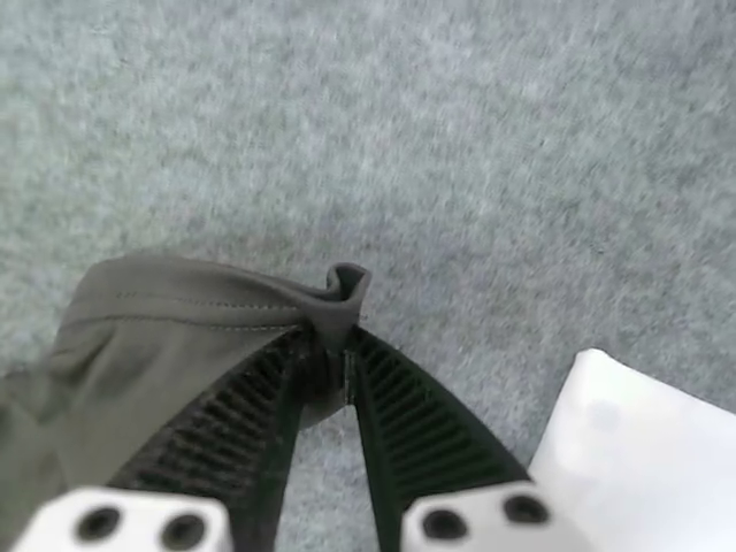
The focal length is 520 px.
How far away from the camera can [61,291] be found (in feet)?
0.524

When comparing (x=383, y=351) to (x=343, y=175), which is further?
(x=343, y=175)

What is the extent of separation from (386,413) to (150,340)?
81mm

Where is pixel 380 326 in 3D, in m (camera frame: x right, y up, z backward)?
(0.006, -0.018, -0.167)

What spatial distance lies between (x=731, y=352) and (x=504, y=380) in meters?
0.081

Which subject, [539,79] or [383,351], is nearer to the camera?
[383,351]

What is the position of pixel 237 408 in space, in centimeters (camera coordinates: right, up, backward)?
(-2.4, -2.7, -10.2)

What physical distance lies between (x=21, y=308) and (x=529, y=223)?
16.0 cm

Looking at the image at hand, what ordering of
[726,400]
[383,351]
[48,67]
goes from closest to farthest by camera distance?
[383,351], [48,67], [726,400]

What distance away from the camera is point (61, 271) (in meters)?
0.160

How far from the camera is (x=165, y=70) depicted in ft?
0.521

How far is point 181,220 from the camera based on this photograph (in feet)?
0.530

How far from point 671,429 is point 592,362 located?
31mm

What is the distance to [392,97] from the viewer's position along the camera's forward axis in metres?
0.164

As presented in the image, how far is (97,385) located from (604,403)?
153 mm

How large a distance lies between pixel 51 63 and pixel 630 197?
0.186 metres

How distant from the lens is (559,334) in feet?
0.568

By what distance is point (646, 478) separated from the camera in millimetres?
163

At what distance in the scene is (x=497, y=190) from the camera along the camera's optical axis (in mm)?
168

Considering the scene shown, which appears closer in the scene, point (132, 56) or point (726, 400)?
point (132, 56)

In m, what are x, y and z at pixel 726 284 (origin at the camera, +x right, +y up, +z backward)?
(0.124, -0.005, -0.177)

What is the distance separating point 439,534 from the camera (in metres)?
0.076

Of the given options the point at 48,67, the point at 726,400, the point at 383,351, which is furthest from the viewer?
the point at 726,400
